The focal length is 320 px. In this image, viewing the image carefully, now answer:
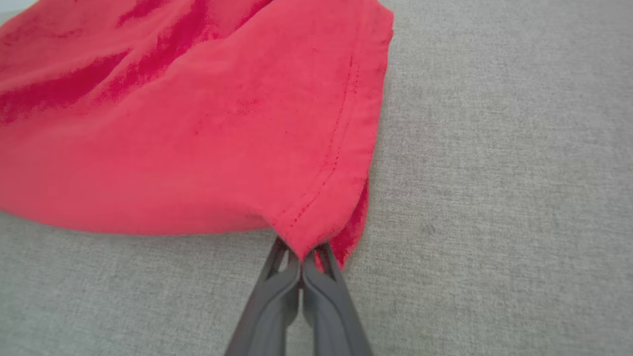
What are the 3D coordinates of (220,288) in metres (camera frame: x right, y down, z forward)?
(-0.042, 0.048, 0.136)

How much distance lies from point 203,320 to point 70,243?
3.45 inches

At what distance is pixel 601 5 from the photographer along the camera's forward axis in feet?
0.824

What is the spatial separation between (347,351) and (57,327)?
0.149m

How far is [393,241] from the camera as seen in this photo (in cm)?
14.1

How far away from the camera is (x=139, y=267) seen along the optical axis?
0.477 ft

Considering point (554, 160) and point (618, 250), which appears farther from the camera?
point (554, 160)

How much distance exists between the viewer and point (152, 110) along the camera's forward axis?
167mm

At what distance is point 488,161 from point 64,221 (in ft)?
0.720

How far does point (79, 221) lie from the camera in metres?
0.155

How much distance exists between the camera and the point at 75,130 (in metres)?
0.180

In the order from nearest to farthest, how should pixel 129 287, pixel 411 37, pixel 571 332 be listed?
pixel 571 332 → pixel 129 287 → pixel 411 37

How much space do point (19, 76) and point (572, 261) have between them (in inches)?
13.55

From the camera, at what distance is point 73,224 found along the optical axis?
157mm

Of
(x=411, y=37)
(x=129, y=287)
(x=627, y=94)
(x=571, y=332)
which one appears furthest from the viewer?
(x=411, y=37)

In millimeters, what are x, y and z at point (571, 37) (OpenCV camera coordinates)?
(176, -97, 221)

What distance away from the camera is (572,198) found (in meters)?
0.147

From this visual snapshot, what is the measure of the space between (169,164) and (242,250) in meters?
0.057

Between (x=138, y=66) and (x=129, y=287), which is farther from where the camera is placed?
(x=138, y=66)

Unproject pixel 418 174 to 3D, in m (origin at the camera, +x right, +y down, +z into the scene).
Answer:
(0.050, -0.001, 0.159)

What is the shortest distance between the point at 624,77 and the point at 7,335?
0.365 meters

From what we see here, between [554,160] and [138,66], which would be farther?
[138,66]

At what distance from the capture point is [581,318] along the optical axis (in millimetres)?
120
